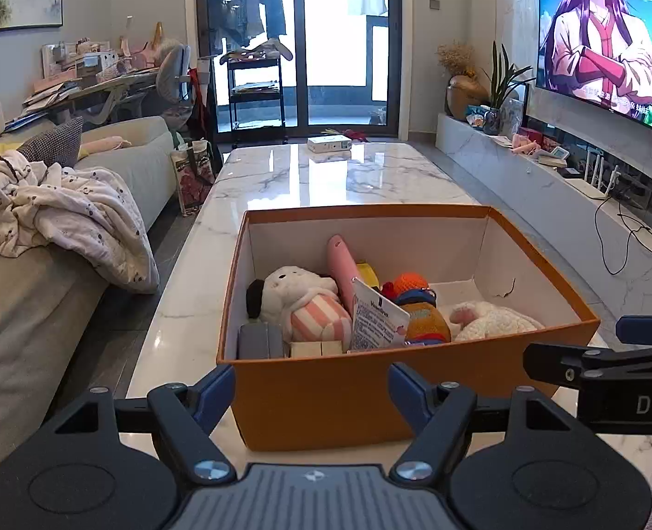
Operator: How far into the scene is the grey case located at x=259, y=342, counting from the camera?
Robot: The camera is 25.7 centimeters from the grey case located at x=259, y=342.
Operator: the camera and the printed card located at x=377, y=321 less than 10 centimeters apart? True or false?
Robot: false
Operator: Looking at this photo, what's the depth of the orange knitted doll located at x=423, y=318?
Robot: Approximately 31.1 centimeters.
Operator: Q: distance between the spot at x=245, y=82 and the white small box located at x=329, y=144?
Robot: Somewhere around 201.1 centimeters.
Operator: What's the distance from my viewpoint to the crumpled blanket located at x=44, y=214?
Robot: The camera is 58.0 centimeters from the crumpled blanket located at x=44, y=214.
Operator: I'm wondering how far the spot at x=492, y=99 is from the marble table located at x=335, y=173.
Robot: It comes to 168.2 centimeters.
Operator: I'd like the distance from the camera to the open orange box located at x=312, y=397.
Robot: Its depth is about 21.6 centimeters.
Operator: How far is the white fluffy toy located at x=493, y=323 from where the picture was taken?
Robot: Maybe 27.2 centimeters.
